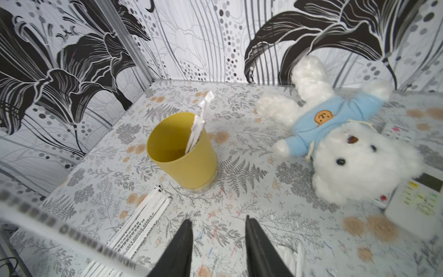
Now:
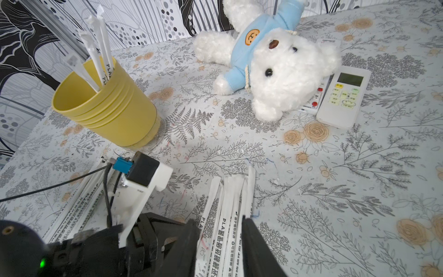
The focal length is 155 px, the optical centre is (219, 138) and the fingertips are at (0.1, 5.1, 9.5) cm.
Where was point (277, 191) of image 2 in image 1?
out of view
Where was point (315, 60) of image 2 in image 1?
[395, 164]
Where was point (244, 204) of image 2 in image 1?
out of view
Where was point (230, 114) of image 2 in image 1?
[285, 178]
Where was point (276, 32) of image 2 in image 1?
[355, 127]
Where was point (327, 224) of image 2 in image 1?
out of view
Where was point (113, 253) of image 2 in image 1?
out of view
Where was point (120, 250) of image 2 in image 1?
out of view
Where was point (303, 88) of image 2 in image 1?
[377, 188]
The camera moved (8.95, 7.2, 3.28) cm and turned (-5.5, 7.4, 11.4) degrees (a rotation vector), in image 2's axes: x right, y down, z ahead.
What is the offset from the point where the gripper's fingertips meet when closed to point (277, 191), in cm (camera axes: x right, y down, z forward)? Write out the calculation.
Same point in image 1: out of view, so can't triangulate
Depth by eye: about 24.9 cm
Right of the camera: about 9.4 cm
Down from the camera: about 7.9 cm
From the fingertips = (right, down, depth) - fingertips = (9.4, 7.9, 24.9) - (0.1, 5.1, 9.5) = (9.3, 2.8, 15.4) cm
Between the fingers? no
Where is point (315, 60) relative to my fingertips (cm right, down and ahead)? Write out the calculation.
Same point in image 1: (395, 164)
Lens distortion: small, but non-square pixels can throw off triangulation
Depth by eye: about 22.9 cm
Right of the camera: about 14.1 cm
Down from the camera: about -10.8 cm
From the fingertips = (right, down, depth) - fingertips = (14.1, -10.8, 22.9) - (0.1, 5.1, 9.5) = (14.0, -15.9, 13.4) cm
Between the fingers? no
